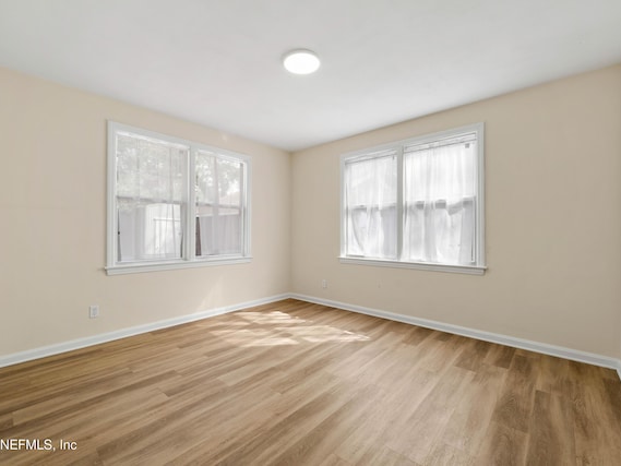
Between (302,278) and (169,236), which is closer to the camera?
(169,236)

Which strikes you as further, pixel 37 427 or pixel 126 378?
pixel 126 378

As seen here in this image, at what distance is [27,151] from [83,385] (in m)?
2.25

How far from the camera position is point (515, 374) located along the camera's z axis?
8.52 ft

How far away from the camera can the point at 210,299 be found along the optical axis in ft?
14.0

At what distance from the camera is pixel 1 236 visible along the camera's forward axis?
2.65 m

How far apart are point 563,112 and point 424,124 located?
1399 millimetres

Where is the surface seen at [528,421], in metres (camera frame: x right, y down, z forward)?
(1.44, 1.24, 1.97)

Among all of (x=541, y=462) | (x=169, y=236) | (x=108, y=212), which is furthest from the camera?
(x=169, y=236)

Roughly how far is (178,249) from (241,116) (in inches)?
77.8

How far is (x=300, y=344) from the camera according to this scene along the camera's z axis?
128 inches

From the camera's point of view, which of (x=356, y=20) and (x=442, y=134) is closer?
(x=356, y=20)

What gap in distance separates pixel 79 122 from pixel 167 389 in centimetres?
286

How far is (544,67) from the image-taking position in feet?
9.01

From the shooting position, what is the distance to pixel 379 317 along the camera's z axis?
4.30 metres

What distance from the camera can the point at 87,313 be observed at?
10.3ft

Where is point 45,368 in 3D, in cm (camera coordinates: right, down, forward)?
(-238, 122, 261)

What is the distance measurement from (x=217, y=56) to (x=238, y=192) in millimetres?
2401

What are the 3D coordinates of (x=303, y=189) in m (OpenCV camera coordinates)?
(-0.12, -0.79, 5.35)

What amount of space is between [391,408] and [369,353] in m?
0.94

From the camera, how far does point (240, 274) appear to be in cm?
471

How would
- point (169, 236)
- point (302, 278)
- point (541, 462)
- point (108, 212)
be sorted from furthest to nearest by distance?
point (302, 278) → point (169, 236) → point (108, 212) → point (541, 462)

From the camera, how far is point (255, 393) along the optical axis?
7.45 feet
